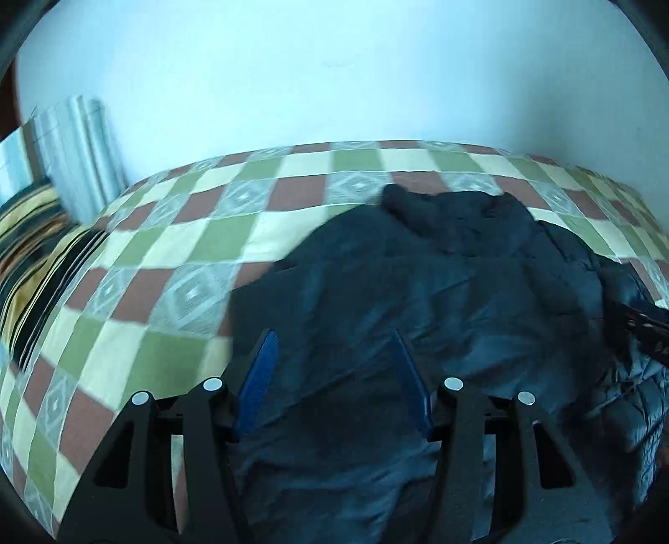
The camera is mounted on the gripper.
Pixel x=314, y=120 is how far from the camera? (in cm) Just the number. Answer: 54.7
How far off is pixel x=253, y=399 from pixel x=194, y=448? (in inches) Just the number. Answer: 1.3
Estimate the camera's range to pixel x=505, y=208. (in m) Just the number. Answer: 0.273
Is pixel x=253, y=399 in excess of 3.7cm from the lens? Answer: Yep.
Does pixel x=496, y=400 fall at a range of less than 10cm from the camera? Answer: Yep.
